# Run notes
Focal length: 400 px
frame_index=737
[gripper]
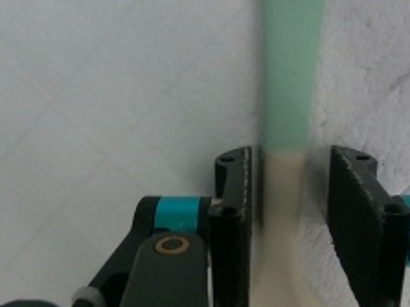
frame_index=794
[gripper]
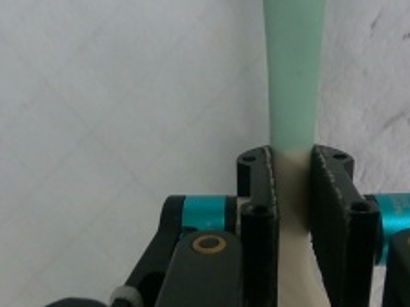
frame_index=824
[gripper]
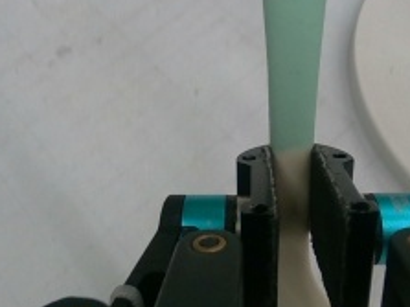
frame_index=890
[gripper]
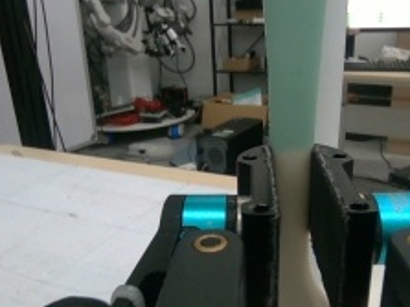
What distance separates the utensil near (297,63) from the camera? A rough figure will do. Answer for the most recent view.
9 centimeters

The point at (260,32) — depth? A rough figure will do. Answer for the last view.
325 centimeters

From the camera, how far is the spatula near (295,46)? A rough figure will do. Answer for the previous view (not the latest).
9 centimeters

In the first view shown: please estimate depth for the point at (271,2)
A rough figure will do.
10 centimeters

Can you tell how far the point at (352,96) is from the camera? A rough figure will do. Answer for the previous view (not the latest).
20 centimeters

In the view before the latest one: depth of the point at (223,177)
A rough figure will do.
19 centimeters

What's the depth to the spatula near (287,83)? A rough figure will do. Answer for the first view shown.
10 centimeters

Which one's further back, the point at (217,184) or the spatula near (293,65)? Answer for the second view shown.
The point at (217,184)

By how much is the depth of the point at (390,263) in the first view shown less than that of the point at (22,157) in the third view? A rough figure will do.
15 centimeters

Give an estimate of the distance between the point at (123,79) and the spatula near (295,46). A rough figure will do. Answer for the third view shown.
15 centimeters

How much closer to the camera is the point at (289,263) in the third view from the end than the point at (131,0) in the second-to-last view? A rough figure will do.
15 centimeters

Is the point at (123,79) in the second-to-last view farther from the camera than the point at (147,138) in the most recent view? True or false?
False

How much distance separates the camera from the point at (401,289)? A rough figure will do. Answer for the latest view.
6 centimeters

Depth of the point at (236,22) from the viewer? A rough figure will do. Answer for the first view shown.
10 centimeters

